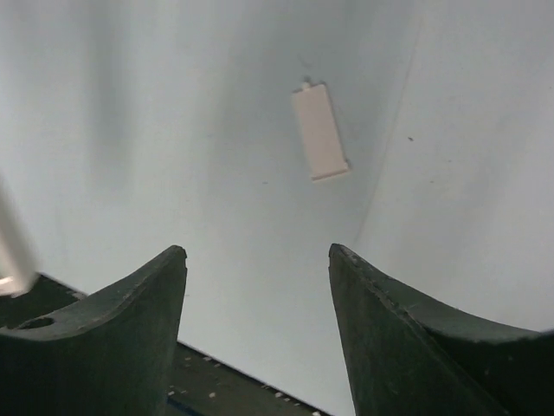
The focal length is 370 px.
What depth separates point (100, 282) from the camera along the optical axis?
1.092 feet

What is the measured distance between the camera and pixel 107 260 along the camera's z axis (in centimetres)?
32.6

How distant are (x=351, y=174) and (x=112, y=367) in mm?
207

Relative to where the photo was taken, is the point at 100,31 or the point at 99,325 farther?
the point at 100,31

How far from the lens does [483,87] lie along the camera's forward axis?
0.732 feet

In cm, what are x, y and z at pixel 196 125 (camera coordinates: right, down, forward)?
(-6.1, -6.2, 27.9)

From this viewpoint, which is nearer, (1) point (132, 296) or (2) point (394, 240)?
(1) point (132, 296)

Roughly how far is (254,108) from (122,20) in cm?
12.9

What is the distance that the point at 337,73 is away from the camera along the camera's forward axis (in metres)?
0.24

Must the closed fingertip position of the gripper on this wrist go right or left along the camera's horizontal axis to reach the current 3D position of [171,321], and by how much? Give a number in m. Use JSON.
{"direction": "left", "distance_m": 0.026}

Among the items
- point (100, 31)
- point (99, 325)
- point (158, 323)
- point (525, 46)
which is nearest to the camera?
point (99, 325)

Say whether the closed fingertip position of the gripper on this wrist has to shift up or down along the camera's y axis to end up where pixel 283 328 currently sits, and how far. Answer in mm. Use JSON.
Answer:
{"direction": "down", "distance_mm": 76}

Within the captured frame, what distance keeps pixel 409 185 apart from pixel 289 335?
0.469ft

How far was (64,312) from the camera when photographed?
0.08m

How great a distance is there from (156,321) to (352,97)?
0.19m

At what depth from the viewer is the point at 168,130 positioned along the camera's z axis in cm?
28.6

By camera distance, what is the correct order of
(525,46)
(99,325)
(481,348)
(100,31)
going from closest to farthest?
(481,348) < (99,325) < (525,46) < (100,31)

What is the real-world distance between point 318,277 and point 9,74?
325 millimetres

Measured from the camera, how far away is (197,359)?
1.037ft

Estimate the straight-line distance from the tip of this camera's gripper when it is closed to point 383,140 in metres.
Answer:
0.14

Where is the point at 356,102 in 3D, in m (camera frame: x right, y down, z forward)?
(0.051, -0.068, 0.244)

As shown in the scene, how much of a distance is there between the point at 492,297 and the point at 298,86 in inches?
7.34

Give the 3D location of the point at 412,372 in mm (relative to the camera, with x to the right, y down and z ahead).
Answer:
(25, 30, 69)

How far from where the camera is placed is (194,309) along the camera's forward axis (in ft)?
1.02

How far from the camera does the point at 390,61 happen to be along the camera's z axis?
23.4 centimetres

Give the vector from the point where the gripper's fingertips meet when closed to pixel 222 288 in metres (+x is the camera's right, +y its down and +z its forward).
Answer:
(-0.036, 0.047, 0.148)

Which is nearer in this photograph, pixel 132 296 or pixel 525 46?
pixel 132 296
